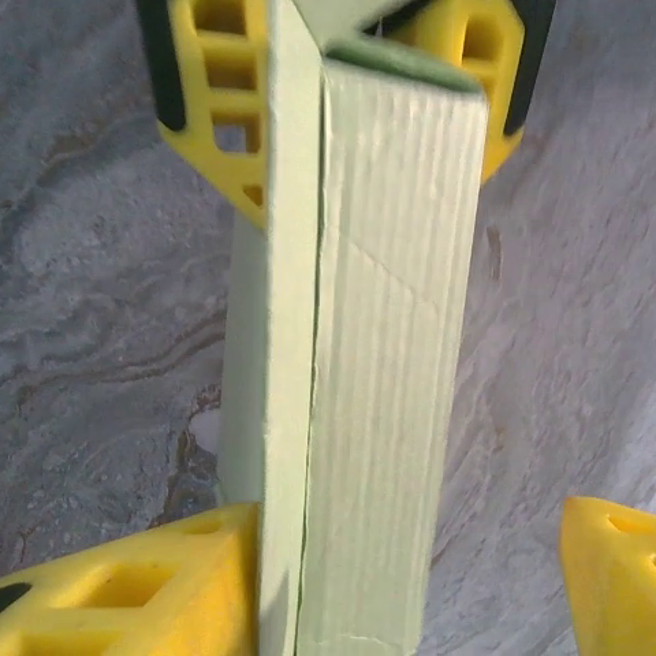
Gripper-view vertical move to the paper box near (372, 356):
up
